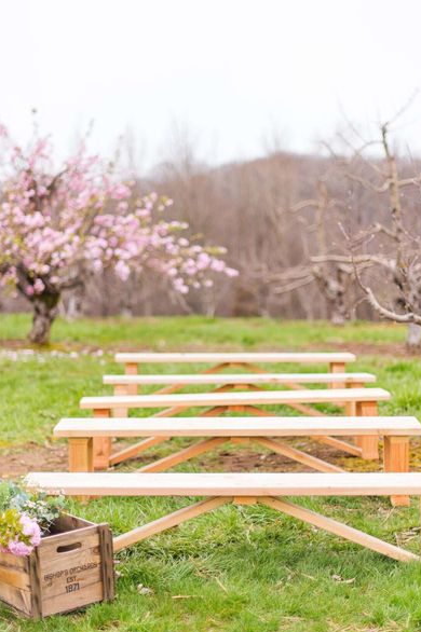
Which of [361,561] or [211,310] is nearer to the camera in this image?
[361,561]

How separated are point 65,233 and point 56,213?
1.85 m

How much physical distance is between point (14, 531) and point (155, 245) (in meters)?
8.60

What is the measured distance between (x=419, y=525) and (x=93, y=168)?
933 centimetres

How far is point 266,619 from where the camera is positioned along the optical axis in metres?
3.41

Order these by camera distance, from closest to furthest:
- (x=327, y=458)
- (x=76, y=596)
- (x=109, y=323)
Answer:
(x=76, y=596) < (x=327, y=458) < (x=109, y=323)

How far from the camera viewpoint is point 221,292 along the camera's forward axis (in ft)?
98.7

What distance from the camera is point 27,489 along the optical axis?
377 cm

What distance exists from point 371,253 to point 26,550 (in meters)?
8.83

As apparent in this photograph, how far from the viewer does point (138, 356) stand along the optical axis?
24.6ft

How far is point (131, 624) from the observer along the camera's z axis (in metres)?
3.36

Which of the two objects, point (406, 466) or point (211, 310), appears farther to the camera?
point (211, 310)

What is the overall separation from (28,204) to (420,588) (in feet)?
30.9

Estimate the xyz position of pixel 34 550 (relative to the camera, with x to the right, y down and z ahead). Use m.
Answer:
(-0.73, 0.98, 3.37)

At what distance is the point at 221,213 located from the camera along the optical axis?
1119 inches

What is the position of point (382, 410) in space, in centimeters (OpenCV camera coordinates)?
(157, 86, 739)

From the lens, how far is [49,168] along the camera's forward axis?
12589 millimetres

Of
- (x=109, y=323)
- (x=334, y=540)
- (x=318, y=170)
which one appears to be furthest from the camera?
(x=318, y=170)

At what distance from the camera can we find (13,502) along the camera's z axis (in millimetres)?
3437

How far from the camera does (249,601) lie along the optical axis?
11.8 feet

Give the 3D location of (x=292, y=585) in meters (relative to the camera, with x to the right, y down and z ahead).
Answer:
(0.38, 1.26, 3.78)

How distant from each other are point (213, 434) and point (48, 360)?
609cm

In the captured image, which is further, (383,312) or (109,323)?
(109,323)
